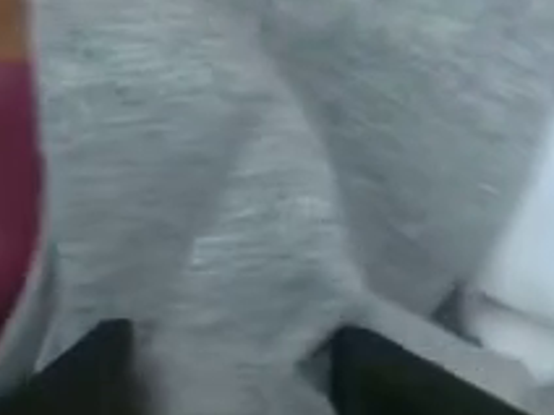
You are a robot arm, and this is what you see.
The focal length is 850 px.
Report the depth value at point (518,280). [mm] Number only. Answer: 160
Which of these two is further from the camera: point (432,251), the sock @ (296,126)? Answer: point (432,251)
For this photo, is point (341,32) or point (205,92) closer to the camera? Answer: point (205,92)
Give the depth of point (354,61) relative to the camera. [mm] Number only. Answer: 145
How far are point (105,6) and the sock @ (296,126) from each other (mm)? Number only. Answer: 30
